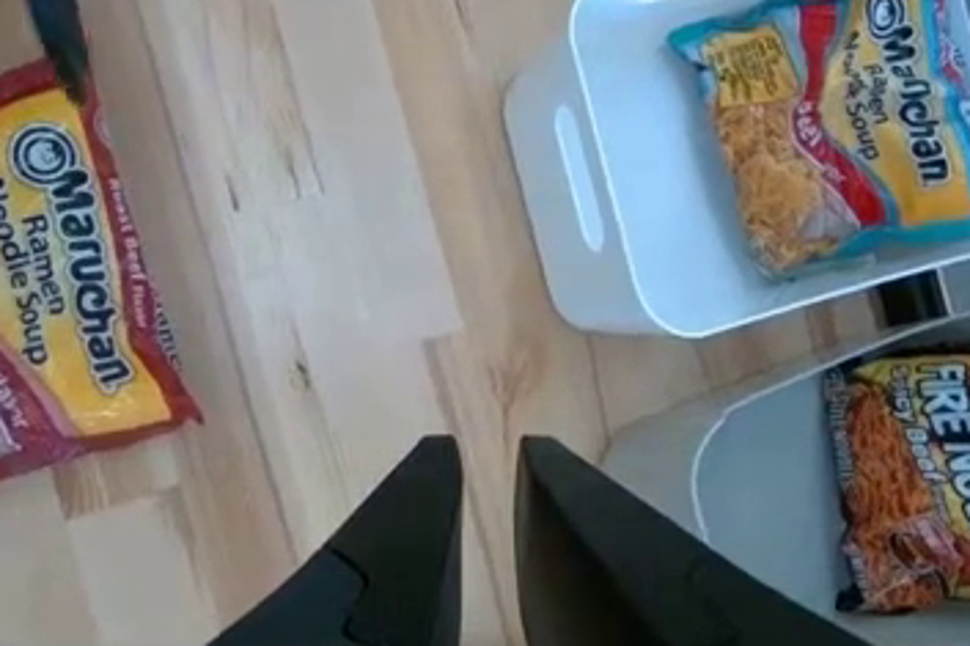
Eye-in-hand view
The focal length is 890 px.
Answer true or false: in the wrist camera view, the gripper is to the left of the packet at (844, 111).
True
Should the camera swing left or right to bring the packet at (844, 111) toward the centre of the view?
Right
